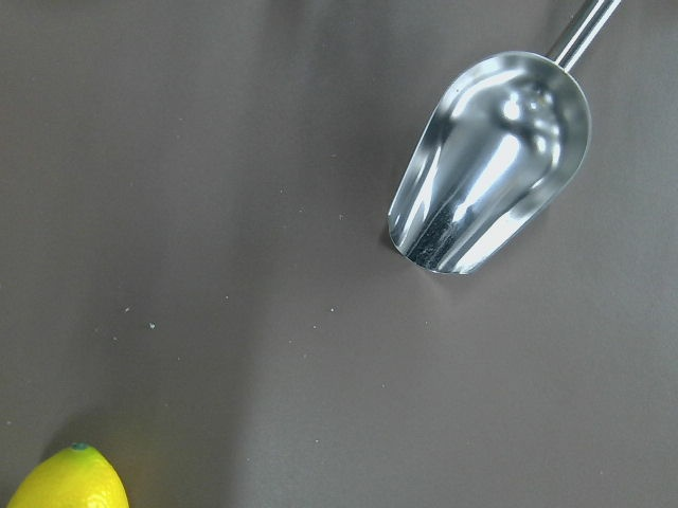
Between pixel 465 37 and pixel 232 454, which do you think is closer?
pixel 232 454

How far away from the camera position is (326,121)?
336 mm

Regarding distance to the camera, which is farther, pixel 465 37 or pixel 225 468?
pixel 465 37

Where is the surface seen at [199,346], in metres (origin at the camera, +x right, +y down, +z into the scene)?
(-0.092, 0.062, 0.321)

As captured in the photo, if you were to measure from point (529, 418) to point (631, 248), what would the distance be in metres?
0.14

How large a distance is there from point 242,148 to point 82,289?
0.14 meters

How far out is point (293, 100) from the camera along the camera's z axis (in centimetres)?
33.5

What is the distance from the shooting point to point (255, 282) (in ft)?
1.07

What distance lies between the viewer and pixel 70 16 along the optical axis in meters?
0.33

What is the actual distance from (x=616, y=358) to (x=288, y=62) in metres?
0.30

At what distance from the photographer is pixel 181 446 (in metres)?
0.32

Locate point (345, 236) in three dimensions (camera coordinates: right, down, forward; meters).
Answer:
(0.004, -0.011, 0.332)

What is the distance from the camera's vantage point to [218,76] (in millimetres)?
332

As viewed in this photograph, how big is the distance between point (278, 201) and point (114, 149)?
0.11 metres

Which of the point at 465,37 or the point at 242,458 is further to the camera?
the point at 465,37

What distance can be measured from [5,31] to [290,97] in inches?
7.62

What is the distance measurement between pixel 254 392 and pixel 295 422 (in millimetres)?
33

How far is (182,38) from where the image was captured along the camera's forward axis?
1.088 ft

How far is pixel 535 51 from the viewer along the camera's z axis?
35.0 centimetres

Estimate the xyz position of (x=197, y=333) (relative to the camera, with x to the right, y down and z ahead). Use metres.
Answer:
(-0.094, 0.054, 0.321)

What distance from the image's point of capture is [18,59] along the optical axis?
32.3 cm
